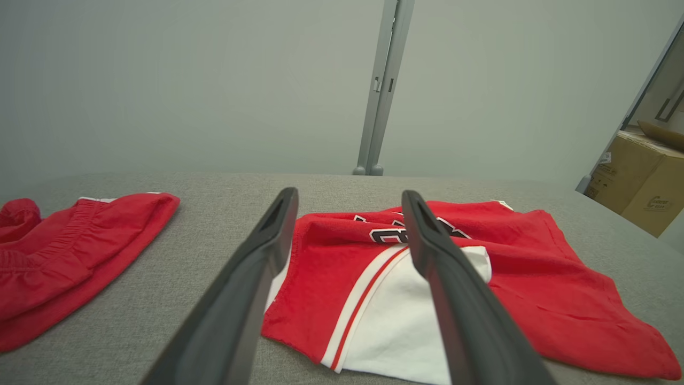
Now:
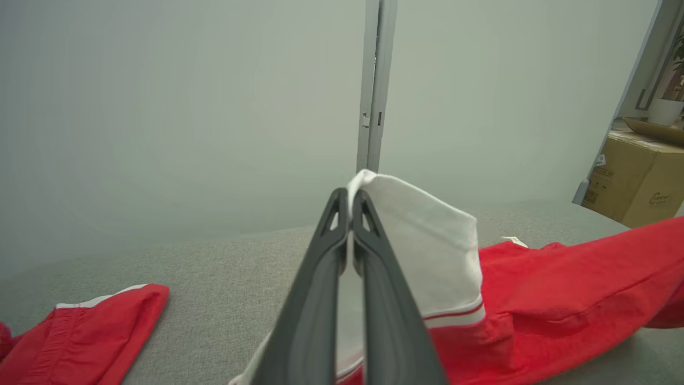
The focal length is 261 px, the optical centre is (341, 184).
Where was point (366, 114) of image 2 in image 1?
[378, 79]
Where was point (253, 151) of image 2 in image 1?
[265, 101]
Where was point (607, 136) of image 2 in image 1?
[616, 135]
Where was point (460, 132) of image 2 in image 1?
[470, 109]
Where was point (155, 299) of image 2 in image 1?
[168, 203]
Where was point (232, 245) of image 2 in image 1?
[238, 177]
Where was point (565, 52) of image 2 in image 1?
[586, 41]
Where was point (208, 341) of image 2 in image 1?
[212, 242]
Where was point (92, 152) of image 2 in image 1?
[113, 83]
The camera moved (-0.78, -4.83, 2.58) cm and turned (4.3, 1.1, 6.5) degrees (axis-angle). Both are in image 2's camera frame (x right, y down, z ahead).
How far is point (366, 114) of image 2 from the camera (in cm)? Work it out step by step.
Same point in image 1: (378, 79)
Lens distortion: small
Corrected for the turn = (378, 79) rotated by (-4.3, -1.1, -6.5) degrees = (361, 98)
Disparity in y = 98 - 114 = -16 px
Pixels from centre = 98 - 184 = -86 px
Depth = (focal length * move down - pixels from centre * move ahead) / disparity = (261 * (-4.83) - (-86) * 2.58) / (-16) = (-1260.63 - (-221.88)) / (-16) = -1038.75 / (-16) = 64.9 cm
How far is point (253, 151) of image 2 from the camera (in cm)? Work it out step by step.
Same point in image 1: (265, 101)
Lens distortion: small
Corrected for the turn = (265, 101) rotated by (-4.3, -1.1, -6.5) degrees = (253, 131)
Disparity in y = 131 - 151 = -20 px
Pixels from centre = 131 - 184 = -53 px
Depth = (focal length * move down - pixels from centre * move ahead) / disparity = (261 * (-4.83) - (-53) * 2.58) / (-20) = (-1260.63 - (-136.74)) / (-20) = -1123.89 / (-20) = 56.2 cm
